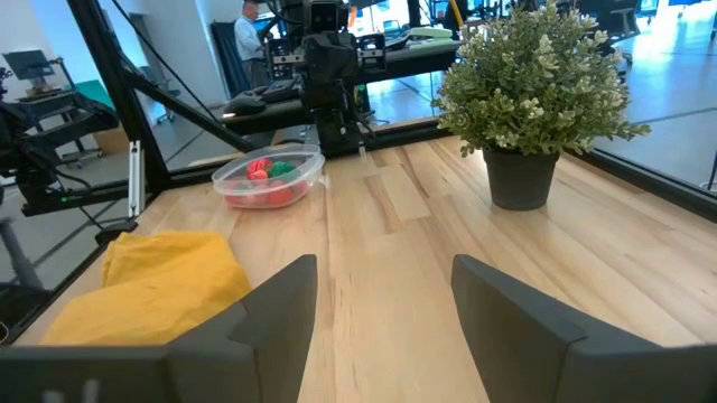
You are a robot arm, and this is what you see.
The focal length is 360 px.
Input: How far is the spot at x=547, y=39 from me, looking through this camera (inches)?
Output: 13.2 in.
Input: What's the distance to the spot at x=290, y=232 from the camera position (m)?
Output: 0.493 m.
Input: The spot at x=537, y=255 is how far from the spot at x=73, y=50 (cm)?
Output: 592.0 cm.
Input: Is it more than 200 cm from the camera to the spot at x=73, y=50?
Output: Yes.
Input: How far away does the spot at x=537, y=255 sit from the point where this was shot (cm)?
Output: 36.0 cm.
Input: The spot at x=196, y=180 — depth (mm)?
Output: 752 mm.
